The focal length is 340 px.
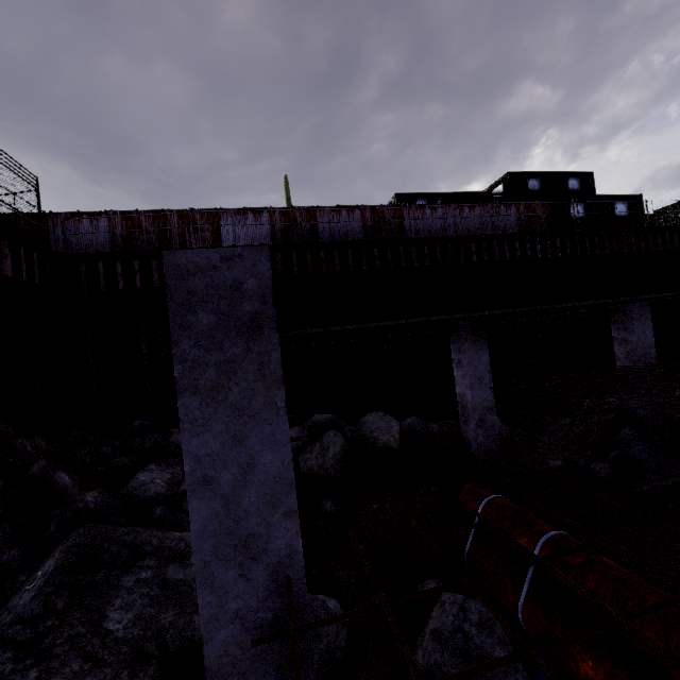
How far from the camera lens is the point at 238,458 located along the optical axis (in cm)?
199

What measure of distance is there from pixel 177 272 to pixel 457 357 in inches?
290

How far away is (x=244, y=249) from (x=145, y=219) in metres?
13.8

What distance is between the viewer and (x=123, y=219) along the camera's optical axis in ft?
42.7

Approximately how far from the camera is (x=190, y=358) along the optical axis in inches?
77.2

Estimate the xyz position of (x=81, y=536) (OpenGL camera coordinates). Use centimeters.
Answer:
(-370, -280, -486)

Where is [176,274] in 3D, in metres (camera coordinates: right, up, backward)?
(-0.94, 0.38, -1.97)

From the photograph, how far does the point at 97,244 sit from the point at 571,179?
2524cm

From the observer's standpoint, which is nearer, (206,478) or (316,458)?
(206,478)

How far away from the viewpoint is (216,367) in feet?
6.52

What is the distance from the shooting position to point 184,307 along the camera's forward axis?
1968 mm

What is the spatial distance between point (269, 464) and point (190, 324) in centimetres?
95

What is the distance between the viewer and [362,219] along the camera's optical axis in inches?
593

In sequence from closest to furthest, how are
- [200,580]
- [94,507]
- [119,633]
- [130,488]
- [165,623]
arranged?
[200,580], [119,633], [165,623], [94,507], [130,488]

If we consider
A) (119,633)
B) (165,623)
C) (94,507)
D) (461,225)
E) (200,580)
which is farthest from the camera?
(461,225)

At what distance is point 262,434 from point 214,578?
0.84 m

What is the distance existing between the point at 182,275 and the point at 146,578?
4.85 metres

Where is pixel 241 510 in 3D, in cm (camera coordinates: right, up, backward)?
(-57, -99, -198)

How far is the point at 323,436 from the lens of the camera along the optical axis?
8086 millimetres

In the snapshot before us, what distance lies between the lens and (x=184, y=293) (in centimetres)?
197

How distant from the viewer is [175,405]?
1094 cm

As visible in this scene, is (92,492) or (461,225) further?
(461,225)

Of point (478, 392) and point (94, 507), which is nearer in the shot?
point (94, 507)
